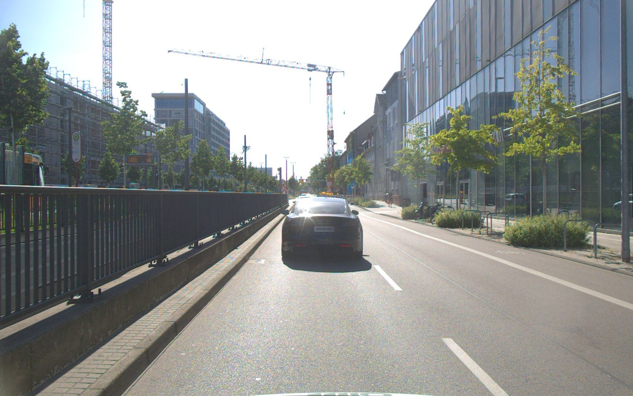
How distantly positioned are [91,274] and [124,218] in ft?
3.24

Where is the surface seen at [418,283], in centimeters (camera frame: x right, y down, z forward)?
(174, 152, 959)

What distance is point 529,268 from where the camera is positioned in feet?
37.4

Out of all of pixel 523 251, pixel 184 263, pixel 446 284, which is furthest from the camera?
pixel 523 251

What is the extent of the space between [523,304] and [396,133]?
2366 inches

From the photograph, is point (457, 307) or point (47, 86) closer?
point (457, 307)

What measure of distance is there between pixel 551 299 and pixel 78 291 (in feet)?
22.2

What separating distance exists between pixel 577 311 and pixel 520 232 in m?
9.89

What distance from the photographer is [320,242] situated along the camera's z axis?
38.4ft

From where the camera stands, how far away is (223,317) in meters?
6.69

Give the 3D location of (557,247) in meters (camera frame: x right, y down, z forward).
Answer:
(7.05, 1.50, 15.90)

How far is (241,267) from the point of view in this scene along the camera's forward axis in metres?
10.9

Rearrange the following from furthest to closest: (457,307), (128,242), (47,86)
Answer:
1. (47,86)
2. (457,307)
3. (128,242)

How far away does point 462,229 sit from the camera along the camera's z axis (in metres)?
24.5

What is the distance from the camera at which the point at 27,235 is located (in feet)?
12.8

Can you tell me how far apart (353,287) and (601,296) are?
12.9ft

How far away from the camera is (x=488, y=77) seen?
3323cm

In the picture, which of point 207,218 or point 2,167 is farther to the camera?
point 2,167

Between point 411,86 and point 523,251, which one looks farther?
point 411,86

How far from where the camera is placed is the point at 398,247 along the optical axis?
1596 cm

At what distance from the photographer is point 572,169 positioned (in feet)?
89.5

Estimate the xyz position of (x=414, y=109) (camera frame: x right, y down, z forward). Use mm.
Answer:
(9770, -8500, 55905)

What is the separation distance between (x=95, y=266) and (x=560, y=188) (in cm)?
2288
